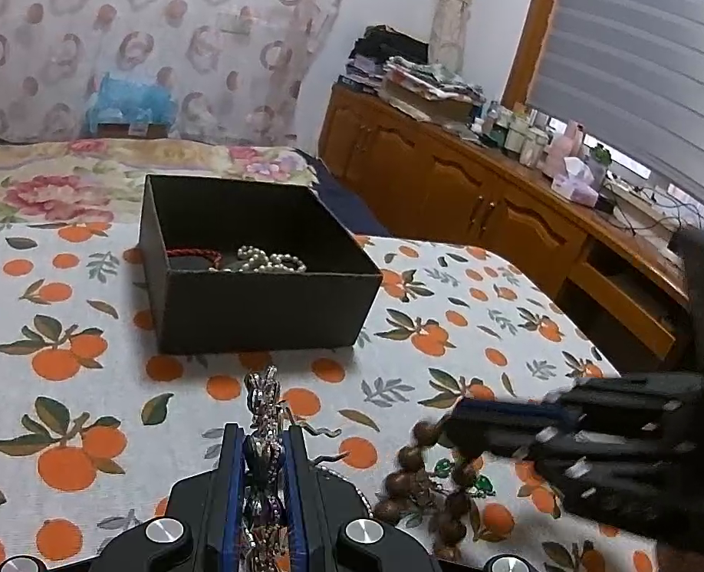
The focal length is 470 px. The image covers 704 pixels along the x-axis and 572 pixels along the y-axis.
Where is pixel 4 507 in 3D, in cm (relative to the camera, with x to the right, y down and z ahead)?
(-13.8, 9.0, 13.6)

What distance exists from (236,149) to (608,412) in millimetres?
1455

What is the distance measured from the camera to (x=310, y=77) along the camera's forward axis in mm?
2213

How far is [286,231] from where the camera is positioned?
0.374 metres

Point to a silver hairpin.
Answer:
(263, 415)

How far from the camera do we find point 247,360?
266 millimetres

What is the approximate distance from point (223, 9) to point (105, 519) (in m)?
2.166

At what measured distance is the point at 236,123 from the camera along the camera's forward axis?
2095 millimetres

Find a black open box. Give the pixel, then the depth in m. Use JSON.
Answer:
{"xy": [258, 292], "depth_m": 0.247}

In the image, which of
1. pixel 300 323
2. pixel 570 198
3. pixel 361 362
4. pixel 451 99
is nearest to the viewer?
pixel 300 323

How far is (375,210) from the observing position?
209.2 cm

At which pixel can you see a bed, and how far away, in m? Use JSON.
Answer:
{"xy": [20, 177], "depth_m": 0.966}

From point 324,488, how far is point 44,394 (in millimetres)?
179

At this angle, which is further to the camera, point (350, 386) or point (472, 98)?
point (472, 98)

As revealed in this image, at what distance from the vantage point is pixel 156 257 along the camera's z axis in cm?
25.1

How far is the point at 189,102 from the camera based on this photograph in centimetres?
195.6

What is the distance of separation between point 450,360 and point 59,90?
79.52 inches

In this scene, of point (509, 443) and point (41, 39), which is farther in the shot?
point (41, 39)

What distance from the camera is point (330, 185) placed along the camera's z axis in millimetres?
1494

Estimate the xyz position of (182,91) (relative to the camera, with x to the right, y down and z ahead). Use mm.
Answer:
(-732, -900, 1916)
